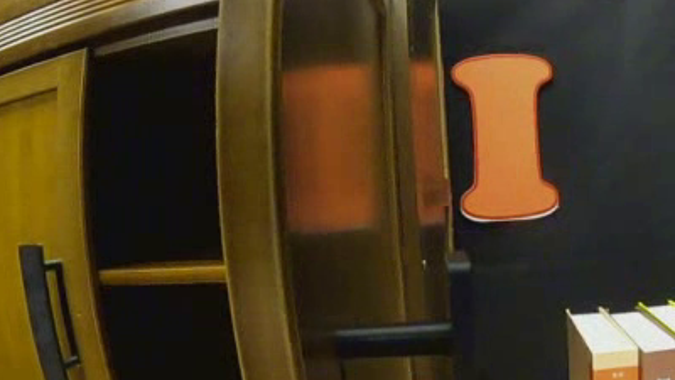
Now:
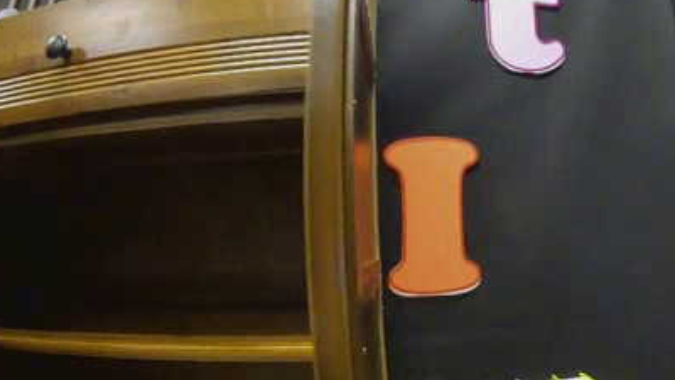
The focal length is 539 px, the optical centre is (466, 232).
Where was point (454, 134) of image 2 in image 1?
[526, 51]
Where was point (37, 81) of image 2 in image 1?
[70, 5]
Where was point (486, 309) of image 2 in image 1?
[567, 235]
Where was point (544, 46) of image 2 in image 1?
out of view
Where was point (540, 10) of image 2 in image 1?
out of view
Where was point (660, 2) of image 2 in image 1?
out of view
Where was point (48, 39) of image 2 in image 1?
out of view
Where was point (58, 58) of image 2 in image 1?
out of view
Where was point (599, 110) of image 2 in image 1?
out of view
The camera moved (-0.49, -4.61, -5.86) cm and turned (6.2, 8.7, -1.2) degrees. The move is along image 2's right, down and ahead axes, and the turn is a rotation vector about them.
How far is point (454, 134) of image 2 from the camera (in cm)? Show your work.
In image 1: (526, 51)
Lens distortion: too large to triangulate
Estimated depth ≈ 98.8 cm
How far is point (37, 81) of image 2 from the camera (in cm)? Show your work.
In image 1: (70, 5)
Lens distortion: too large to triangulate
Estimated depth ≈ 38.1 cm
